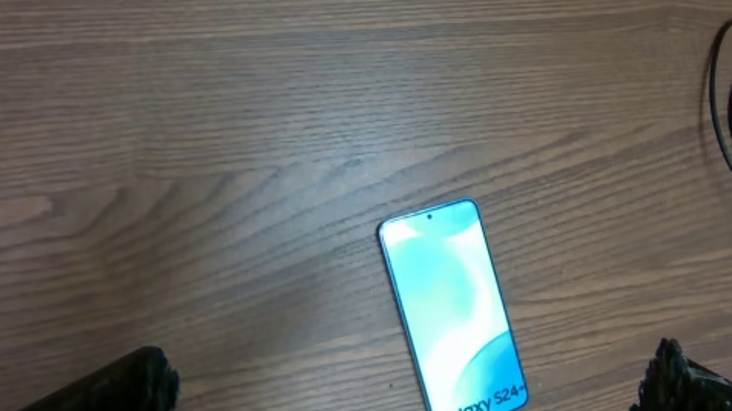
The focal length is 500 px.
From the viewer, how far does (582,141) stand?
1.274 ft

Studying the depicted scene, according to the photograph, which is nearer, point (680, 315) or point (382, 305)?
point (382, 305)

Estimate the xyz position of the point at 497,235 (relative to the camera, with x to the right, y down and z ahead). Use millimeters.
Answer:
(100, 23, 368)

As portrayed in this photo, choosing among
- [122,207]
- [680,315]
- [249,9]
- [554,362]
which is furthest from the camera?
[680,315]

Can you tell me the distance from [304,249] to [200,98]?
119 millimetres

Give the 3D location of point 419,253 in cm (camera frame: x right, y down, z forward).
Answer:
(3.8, 3.4, 34.6)

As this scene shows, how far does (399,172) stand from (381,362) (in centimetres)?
13.3

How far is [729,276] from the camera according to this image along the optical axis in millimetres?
411

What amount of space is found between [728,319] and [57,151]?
0.53 metres

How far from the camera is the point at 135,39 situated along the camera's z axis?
1.077ft

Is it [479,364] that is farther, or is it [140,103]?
[479,364]

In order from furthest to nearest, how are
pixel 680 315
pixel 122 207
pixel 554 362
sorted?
pixel 680 315
pixel 554 362
pixel 122 207

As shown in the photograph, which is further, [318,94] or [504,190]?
[504,190]

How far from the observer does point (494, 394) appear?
350 millimetres

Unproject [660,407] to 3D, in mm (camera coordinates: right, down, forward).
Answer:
(56, 39, 90)

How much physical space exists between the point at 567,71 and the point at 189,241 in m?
0.31

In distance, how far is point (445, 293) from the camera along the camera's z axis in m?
0.35

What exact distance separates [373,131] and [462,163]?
0.232ft

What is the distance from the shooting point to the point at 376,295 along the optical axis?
1.140ft

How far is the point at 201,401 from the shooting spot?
1.057 feet

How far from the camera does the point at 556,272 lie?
37.6 centimetres

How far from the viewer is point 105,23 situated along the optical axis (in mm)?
325

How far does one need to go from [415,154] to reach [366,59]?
76mm
